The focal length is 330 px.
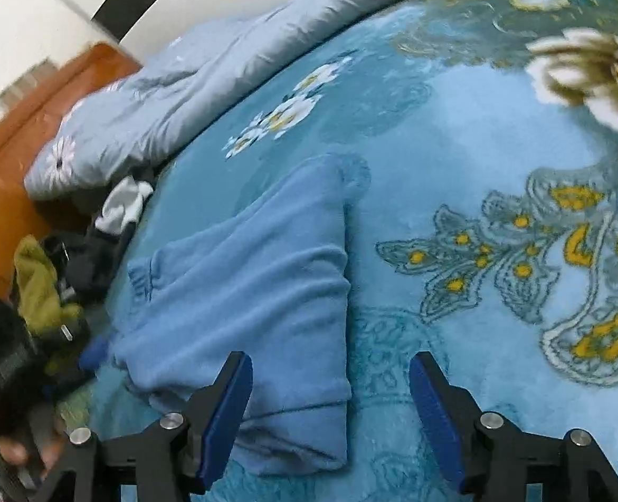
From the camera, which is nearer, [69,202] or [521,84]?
[521,84]

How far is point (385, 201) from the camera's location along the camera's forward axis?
200mm

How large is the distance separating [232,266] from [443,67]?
251 mm

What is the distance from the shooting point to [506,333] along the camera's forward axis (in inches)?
4.49

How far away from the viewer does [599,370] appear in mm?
80

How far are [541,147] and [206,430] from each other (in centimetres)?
20.4

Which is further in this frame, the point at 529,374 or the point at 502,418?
the point at 529,374

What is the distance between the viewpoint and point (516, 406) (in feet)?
0.316

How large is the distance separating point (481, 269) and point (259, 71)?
1.864 ft

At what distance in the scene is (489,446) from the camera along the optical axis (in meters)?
0.060

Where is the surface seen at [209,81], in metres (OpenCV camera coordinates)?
(-0.228, -0.383, 0.637)

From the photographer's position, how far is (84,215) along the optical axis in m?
0.847

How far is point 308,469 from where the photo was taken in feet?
0.427

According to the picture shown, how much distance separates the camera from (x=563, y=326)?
0.099 m

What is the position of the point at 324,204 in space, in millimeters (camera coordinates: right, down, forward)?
(8, -26, 182)

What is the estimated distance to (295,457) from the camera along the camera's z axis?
13.2 cm

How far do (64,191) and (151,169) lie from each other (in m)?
0.330

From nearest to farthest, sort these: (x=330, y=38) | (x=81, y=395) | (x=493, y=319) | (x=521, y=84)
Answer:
(x=493, y=319), (x=521, y=84), (x=81, y=395), (x=330, y=38)

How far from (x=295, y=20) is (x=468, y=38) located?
38.8cm

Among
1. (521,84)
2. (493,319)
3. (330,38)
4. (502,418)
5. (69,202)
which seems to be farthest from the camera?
(69,202)

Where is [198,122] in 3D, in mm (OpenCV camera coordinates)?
(-235, -274, 621)

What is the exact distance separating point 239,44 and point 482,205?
771 millimetres
